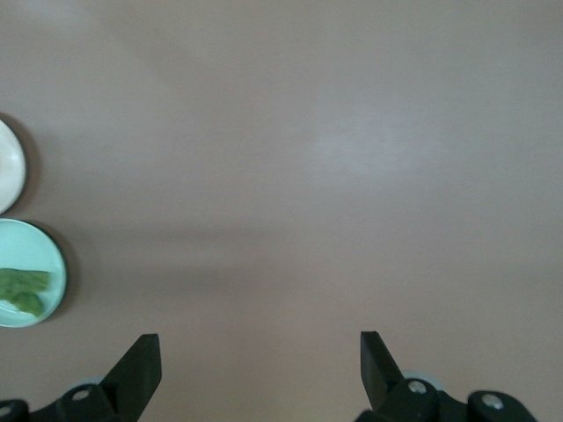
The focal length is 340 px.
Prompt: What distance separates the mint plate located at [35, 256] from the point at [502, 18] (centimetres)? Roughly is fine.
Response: 91 centimetres

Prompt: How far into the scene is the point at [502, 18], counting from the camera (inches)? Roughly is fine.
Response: 22 inches

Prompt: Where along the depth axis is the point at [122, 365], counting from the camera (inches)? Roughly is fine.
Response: 5 inches

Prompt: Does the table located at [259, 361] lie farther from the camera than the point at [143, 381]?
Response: yes

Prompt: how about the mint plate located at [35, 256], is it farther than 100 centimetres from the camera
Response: no

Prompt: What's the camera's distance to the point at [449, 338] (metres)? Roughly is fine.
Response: 0.62 metres

